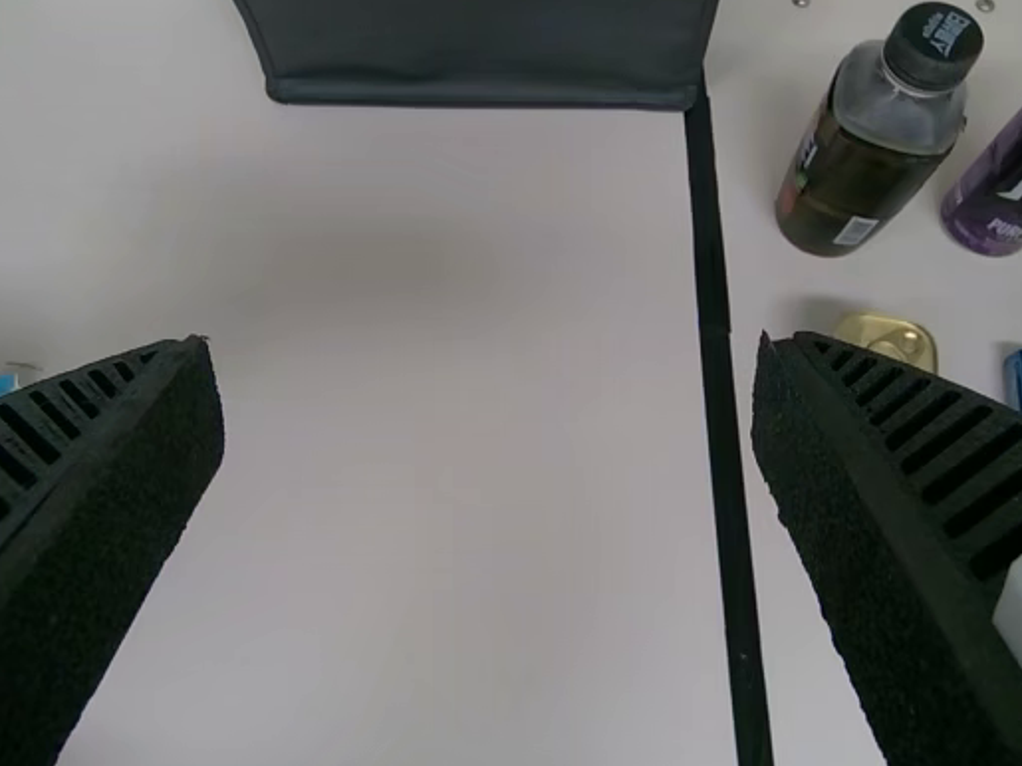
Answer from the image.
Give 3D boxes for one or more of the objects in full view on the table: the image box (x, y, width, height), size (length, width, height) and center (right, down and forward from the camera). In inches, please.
- plastic bottle: [776, 2, 208, 254]; [2.5, 2.0, 6.6]; [7.6, -4.9, 16.2] in

